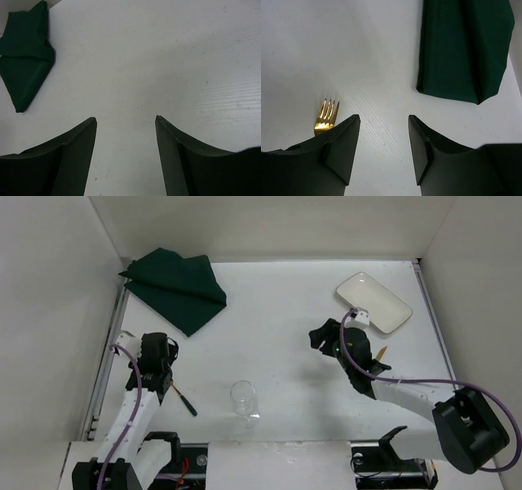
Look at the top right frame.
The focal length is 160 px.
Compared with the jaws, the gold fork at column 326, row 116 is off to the left.
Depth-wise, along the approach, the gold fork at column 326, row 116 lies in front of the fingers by 3 cm.
